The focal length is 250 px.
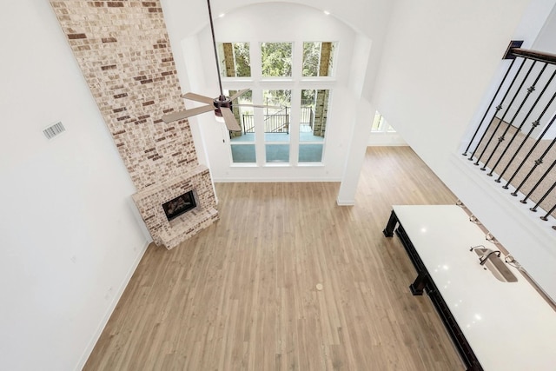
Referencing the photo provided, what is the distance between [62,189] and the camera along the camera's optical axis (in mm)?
3078

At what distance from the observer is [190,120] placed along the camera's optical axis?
4.64 meters

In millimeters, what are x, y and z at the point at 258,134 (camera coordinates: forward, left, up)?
(6141, 488, 1279)

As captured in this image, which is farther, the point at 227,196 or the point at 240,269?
the point at 227,196

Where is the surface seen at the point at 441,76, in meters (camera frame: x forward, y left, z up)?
(2.63, -1.75, 1.17)

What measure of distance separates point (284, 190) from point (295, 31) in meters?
3.62

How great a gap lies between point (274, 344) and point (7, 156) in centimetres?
390

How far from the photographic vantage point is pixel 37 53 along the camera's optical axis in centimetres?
277

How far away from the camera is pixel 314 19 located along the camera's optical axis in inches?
185

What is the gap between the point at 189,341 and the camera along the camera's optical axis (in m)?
3.65

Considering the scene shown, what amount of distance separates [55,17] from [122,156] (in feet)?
6.28

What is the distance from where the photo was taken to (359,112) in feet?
15.7

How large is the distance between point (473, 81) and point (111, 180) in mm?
4835

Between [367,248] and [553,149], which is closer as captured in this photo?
[553,149]

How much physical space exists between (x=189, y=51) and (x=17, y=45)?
239 cm

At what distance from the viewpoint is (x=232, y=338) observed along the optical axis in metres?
3.70

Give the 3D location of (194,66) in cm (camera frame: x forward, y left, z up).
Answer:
(466, 159, 225)

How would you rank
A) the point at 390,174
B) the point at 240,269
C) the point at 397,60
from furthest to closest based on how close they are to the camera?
1. the point at 390,174
2. the point at 240,269
3. the point at 397,60

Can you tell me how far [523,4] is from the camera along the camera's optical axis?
182 centimetres

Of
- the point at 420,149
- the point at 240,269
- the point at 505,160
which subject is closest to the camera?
the point at 505,160

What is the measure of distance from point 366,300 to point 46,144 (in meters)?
5.00

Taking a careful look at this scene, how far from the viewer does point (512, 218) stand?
192 centimetres

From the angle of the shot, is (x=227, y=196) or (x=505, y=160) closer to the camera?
(x=505, y=160)
